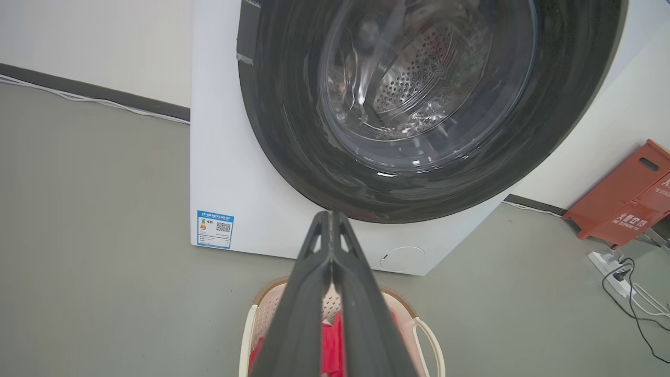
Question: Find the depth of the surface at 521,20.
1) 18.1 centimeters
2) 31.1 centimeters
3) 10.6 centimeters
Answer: 2) 31.1 centimeters

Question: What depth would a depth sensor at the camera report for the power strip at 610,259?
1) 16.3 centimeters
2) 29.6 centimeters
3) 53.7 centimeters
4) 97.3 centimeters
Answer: 4) 97.3 centimeters

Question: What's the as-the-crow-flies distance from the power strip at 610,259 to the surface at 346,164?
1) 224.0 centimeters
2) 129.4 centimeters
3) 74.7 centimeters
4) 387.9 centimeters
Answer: 2) 129.4 centimeters

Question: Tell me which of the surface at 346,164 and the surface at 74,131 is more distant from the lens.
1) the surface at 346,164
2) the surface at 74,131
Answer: 2) the surface at 74,131

